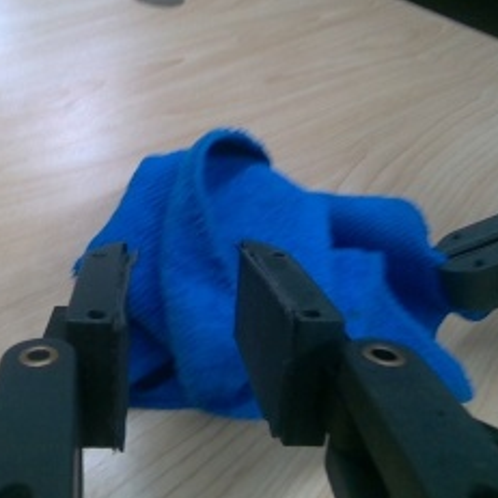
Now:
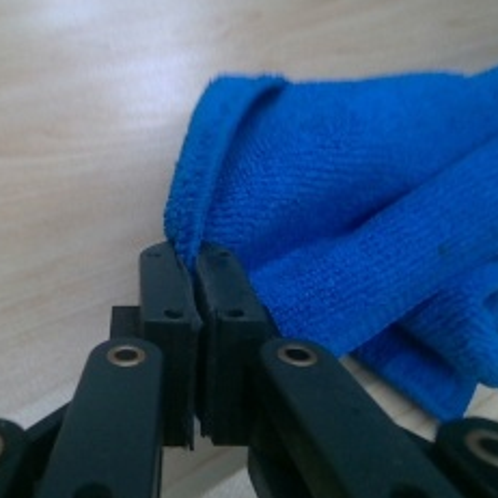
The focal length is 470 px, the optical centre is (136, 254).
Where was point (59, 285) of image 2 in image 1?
out of view
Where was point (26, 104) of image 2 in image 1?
out of view
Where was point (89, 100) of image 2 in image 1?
out of view
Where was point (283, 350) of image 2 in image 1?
on the gripper
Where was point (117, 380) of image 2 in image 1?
on the gripper
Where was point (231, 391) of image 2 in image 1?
on the gripper
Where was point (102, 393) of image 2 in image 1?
on the gripper
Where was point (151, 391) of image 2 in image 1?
on the gripper
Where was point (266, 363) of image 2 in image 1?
on the gripper
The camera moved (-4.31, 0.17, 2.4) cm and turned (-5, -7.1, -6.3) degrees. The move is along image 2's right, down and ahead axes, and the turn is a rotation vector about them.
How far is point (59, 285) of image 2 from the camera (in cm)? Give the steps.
In image 1: out of view, so can't triangulate
Depth ≈ 15.5 cm
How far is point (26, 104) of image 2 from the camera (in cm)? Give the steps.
In image 1: out of view, so can't triangulate
Depth ≈ 20.7 cm
